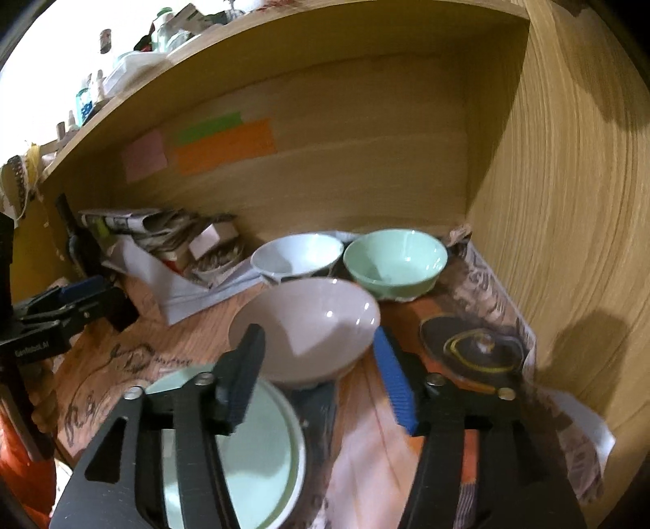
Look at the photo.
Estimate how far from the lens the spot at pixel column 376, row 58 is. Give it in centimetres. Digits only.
25.7
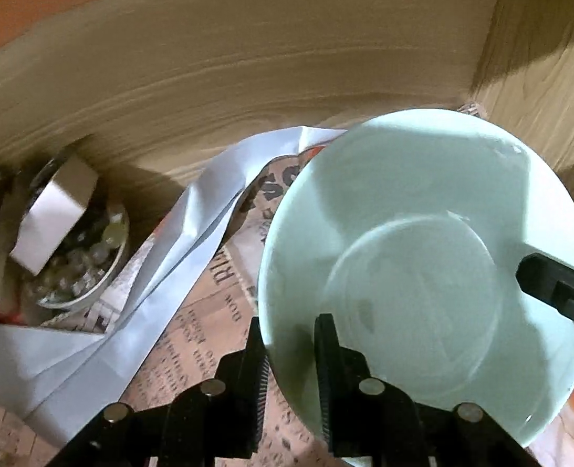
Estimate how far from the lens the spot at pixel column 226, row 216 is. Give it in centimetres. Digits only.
26.3
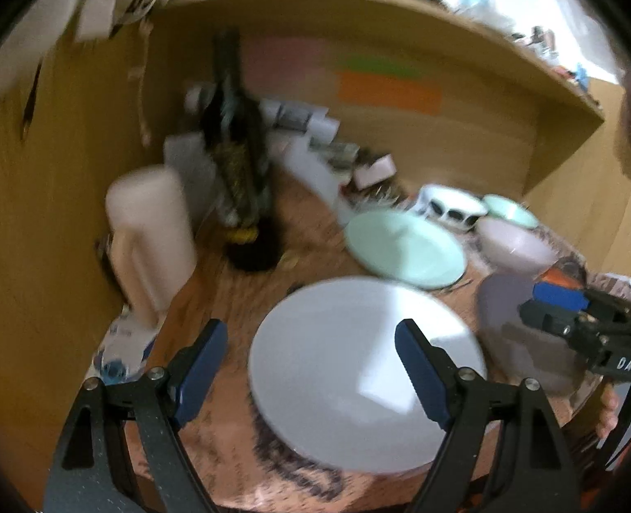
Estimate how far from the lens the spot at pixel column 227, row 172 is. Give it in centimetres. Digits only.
22.0
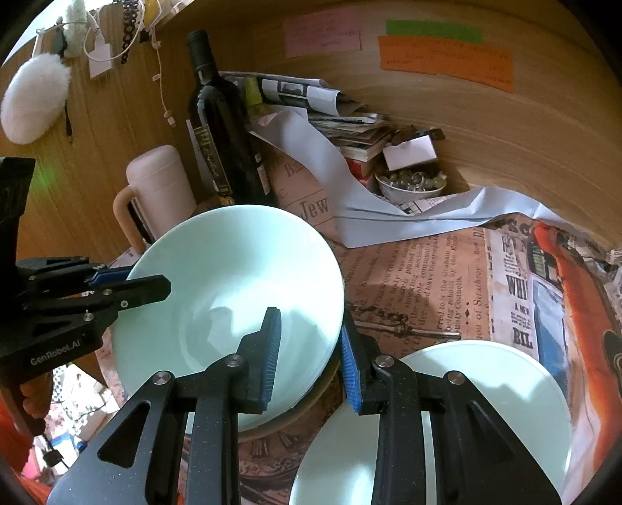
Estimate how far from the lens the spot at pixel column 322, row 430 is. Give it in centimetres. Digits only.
10.1
